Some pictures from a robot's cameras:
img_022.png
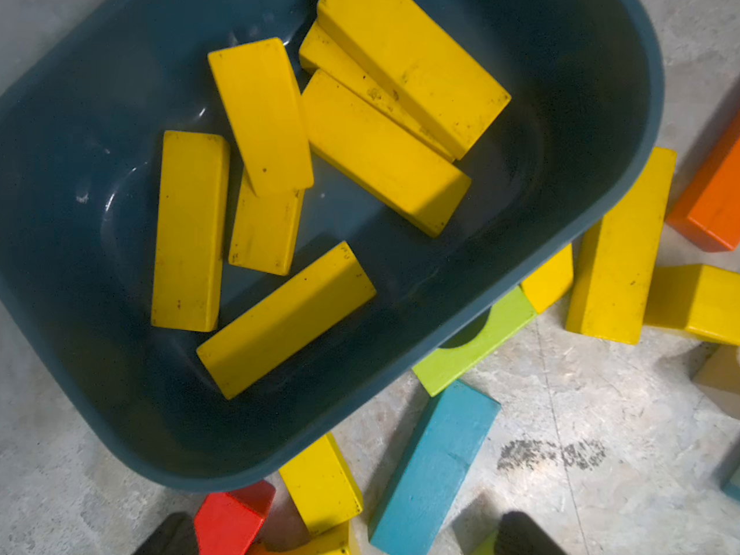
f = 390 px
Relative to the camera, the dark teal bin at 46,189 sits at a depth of 16.1 centimeters.
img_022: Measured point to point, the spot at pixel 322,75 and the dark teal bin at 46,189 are 13.0 centimeters apart.
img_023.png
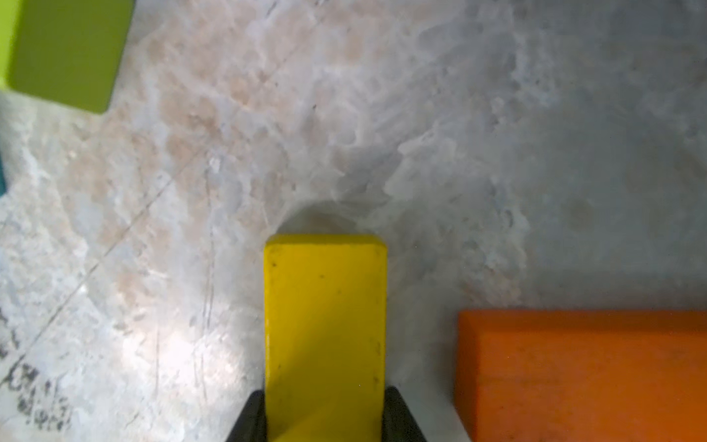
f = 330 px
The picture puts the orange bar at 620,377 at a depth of 9.0 centimeters.
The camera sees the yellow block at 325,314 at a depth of 7.8 centimeters.
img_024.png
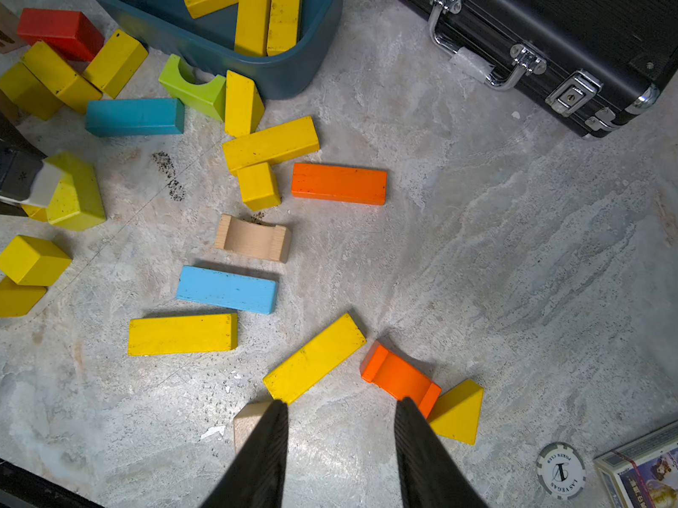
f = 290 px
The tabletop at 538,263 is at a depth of 28.3 centimeters.
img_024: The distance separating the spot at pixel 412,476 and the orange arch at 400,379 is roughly 18.0 centimeters.
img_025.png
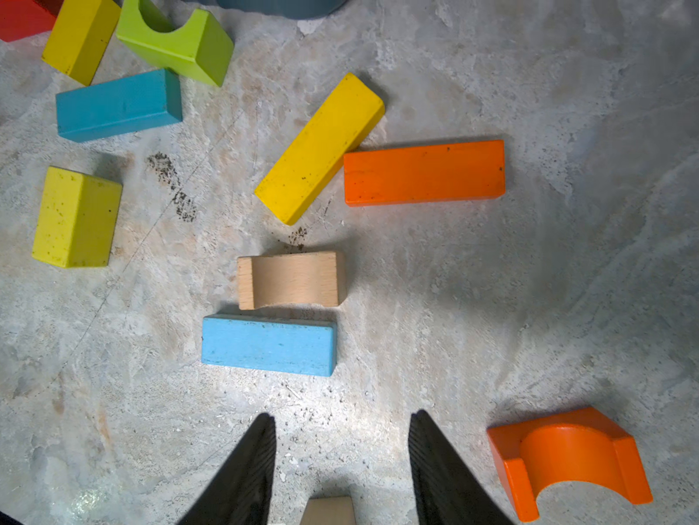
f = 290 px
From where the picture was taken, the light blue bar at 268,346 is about 18.1 centimeters away.
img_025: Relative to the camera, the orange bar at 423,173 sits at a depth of 17.3 centimeters.
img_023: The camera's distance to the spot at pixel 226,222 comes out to 8.8 centimeters.
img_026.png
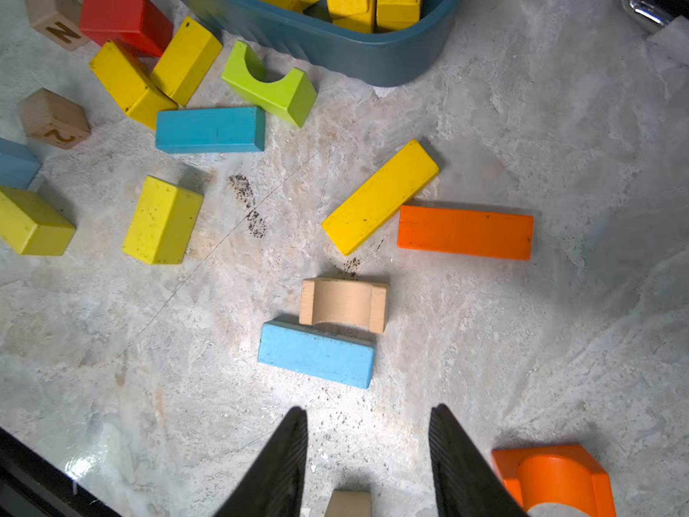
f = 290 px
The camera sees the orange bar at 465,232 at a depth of 19.8 centimeters.
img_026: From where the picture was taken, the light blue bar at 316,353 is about 21.6 centimeters away.
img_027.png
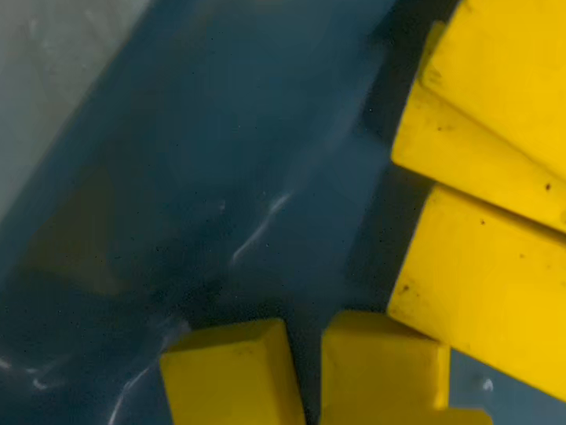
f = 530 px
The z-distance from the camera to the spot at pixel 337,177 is 13.2 centimeters.
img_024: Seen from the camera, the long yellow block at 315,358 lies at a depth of 24.9 centimeters.
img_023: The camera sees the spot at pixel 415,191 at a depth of 9.3 centimeters.
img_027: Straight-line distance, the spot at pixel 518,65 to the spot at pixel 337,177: 5.6 centimeters.
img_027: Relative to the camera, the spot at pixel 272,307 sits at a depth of 14.8 centimeters.
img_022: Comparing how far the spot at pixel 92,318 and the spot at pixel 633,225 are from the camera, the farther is the spot at pixel 633,225.
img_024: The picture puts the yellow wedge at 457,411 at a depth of 23.3 centimeters.
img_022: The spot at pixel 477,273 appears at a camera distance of 16.6 centimeters.
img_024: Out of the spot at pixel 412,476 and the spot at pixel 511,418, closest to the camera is the spot at pixel 412,476.
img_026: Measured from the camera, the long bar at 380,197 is 21.1 centimeters away.
